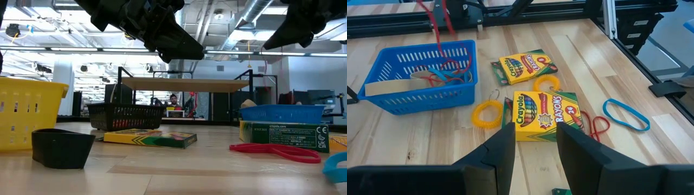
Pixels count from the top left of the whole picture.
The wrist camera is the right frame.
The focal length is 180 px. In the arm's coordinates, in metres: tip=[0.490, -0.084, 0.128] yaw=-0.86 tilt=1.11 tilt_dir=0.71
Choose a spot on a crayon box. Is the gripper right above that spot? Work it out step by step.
Crayon box: at (543, 114)
Where the gripper would land: (531, 192)
Error right in the picture ≈ 0.019 m
Error up in the picture ≈ 0.092 m
Picture right, in the arm's axes = (cos(yaw), sin(yaw)) = (cos(-0.86), sin(-0.86)) = (0.652, -0.758)
Picture up, in the arm's axes = (-sin(yaw), cos(yaw)) = (0.758, 0.652)
Move = error right * picture right + error up * picture up = 0.019 * (0.652, -0.758) + 0.092 * (0.758, 0.652) = (0.082, 0.046) m
New position = tip + move = (0.490, -0.084) + (0.082, 0.046) = (0.572, -0.038) m
Distance to move = sqrt(0.082^2 + 0.046^2) = 0.094 m
Lined up (within 0.02 m)? 0.094 >= 0.02, so no
